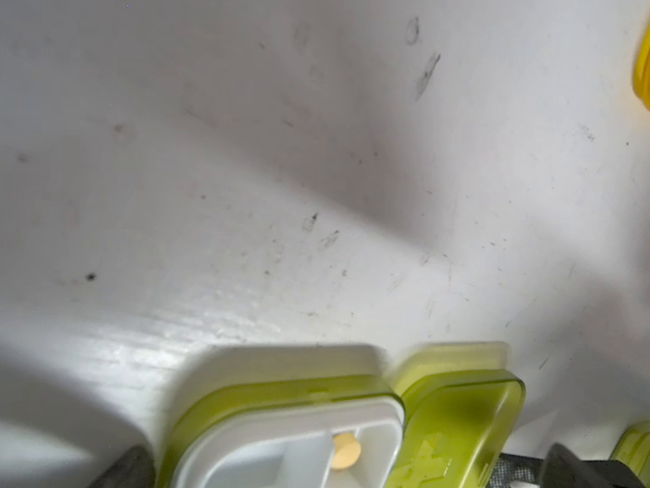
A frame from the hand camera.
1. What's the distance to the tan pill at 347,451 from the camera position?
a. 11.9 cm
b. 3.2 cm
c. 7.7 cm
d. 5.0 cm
a.
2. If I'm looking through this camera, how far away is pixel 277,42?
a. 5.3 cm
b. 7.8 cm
b.
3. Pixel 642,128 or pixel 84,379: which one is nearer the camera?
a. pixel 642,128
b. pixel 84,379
b.
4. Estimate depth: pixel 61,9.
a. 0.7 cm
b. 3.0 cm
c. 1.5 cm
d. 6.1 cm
d.
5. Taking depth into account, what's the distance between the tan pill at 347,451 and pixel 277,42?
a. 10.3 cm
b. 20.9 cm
a.
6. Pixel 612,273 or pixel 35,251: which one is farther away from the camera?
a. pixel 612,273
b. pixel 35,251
a.
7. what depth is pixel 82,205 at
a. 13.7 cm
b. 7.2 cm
b.
